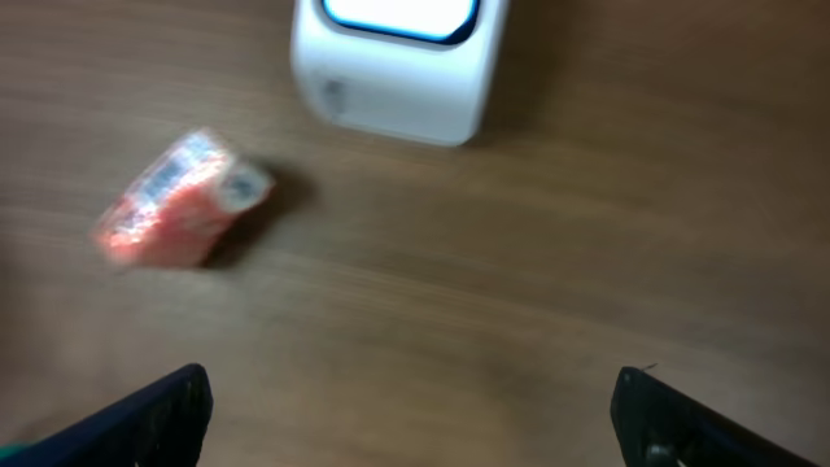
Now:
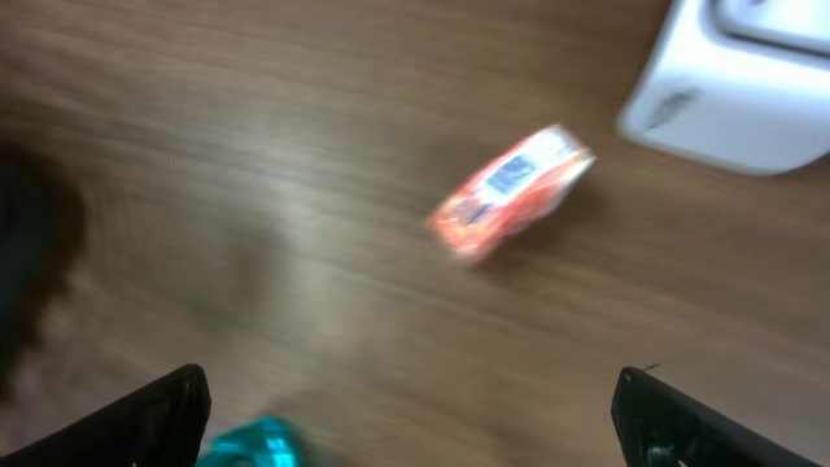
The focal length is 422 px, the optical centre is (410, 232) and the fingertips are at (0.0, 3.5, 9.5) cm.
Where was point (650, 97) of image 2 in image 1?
[312, 86]
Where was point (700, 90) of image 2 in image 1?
[345, 76]
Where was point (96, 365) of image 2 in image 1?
out of view
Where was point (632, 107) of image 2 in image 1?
[305, 95]
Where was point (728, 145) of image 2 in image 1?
[406, 124]
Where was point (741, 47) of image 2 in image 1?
[356, 35]
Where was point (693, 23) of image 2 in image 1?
[314, 14]
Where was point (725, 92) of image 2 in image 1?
[365, 77]
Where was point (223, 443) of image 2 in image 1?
out of view
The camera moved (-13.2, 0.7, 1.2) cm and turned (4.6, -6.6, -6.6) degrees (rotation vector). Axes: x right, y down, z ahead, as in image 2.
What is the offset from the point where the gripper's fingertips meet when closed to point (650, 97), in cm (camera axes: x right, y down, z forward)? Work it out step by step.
Match in image 1: (312, 86)
Lens distortion: small
Without the rotation = (312, 86) rotated by (-4.6, 6.6, 6.6) degrees = (378, 118)
Disparity in x = 378 - 650 = -272 px
Pixels from centre = 378 - 410 = -32 px
Depth = (focal length * move right - pixels from centre * move ahead) / disparity = (422 * (-13.2) - (-32) * 1.2) / (-272) = (-5570.4 - (-38.4)) / (-272) = -5532 / (-272) = 20.3 cm
Right of the camera = (x - centre x) * depth / focal length = (650 - 410) * 20.3 / 422 = 11.5 cm
Down from the camera = (y - centre y) * depth / focal length = (97 - 232) * 20.3 / 422 = -6.5 cm
From the fingertips = (right, down, depth) - fingertips = (11.5, -6.5, 20.3) - (0.0, 3.5, 9.5) = (11.5, -10.0, 10.8) cm
Between the fingers? no
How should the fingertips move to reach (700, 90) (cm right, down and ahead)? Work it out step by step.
Match in image 1: (345, 76)
Lens distortion: small
Without the rotation = (345, 76) rotated by (-4.6, 6.6, 6.6) degrees = (411, 111)
Disparity in x = 411 - 700 = -289 px
Pixels from centre = 411 - 410 = 1 px
Depth = (focal length * move right - pixels from centre * move ahead) / disparity = (422 * (-13.2) - 1 * 1.2) / (-289) = (-5570.4 - 1.2) / (-289) = -5571.6 / (-289) = 19.3 cm
Right of the camera ~ 13.4 cm
Down from the camera ~ -6.6 cm
From the fingertips = (right, down, depth) - fingertips = (13.4, -6.6, 19.3) - (0.0, 3.5, 9.5) = (13.4, -10.1, 9.8) cm
Between the fingers? no
